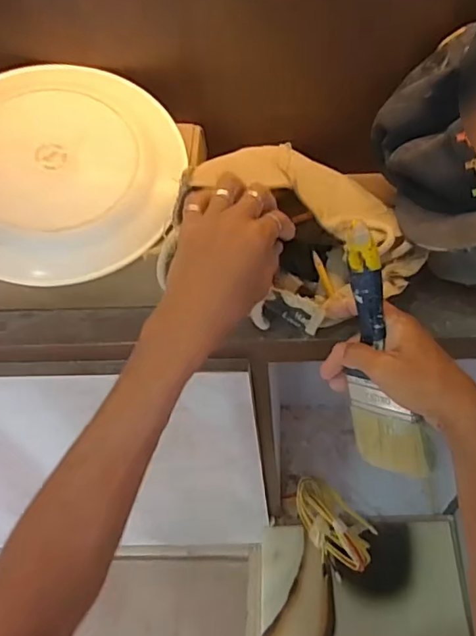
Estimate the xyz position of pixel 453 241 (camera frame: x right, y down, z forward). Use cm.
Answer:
(17.9, -6.2, 41.7)

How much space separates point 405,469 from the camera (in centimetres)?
42.9

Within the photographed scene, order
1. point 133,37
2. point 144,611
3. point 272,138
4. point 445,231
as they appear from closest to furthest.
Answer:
point 445,231, point 133,37, point 272,138, point 144,611

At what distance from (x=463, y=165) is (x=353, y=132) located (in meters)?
0.178

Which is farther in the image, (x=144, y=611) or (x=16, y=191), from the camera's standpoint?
(x=144, y=611)

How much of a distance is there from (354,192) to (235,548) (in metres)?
0.806

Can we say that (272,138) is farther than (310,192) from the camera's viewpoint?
Yes

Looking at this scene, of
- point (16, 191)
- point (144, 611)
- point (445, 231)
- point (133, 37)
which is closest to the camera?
point (445, 231)

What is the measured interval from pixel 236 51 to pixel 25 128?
0.221 meters

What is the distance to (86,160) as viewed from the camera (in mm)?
503

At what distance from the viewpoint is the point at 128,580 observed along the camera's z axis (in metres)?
1.016

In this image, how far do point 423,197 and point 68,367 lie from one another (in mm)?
381

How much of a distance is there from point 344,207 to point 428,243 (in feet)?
0.357

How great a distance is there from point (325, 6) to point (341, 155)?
0.142m

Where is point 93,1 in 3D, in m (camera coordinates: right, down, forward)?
(-0.131, -0.294, 0.534)

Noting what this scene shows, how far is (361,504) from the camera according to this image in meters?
0.971

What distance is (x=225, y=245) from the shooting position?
39.0 centimetres

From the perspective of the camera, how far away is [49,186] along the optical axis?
494mm

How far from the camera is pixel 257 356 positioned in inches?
20.76

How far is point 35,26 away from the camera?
0.541 meters

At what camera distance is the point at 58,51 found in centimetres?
55.6

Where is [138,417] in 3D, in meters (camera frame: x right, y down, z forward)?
(-0.066, 0.070, 0.361)

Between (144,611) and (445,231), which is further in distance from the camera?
(144,611)
